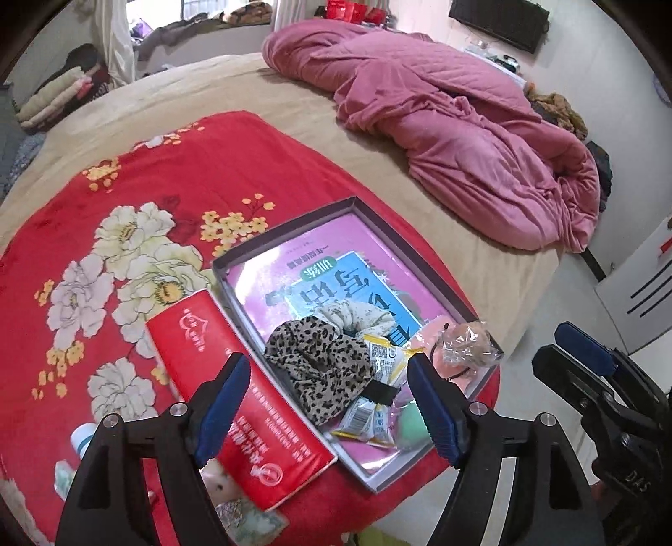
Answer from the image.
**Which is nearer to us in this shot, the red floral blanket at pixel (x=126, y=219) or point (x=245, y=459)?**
point (x=245, y=459)

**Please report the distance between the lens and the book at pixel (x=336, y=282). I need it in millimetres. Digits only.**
320

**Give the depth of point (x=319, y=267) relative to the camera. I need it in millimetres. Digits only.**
328

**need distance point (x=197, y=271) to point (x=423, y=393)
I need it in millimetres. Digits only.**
303

